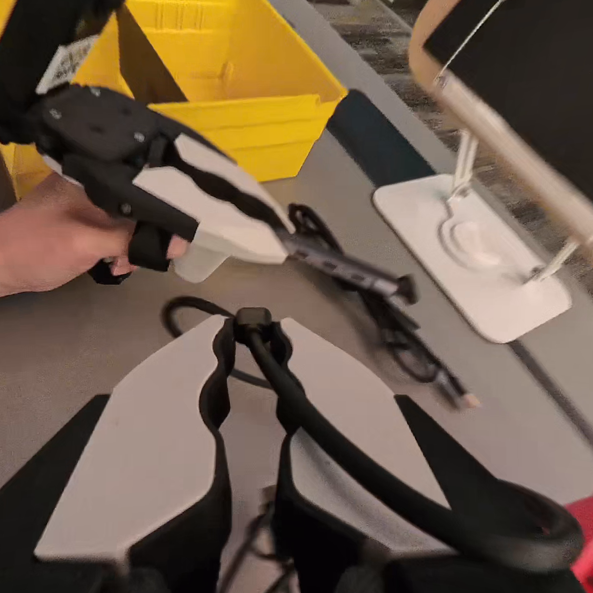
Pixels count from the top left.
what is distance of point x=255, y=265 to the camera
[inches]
15.7in from the camera.

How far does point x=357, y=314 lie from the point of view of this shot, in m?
0.405m, roughly.

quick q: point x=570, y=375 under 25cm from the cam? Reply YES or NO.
NO

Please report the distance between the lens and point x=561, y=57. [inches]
Depth: 14.4in.

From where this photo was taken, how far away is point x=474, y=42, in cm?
Somewhere near 40.2cm.

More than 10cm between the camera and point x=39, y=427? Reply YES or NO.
YES

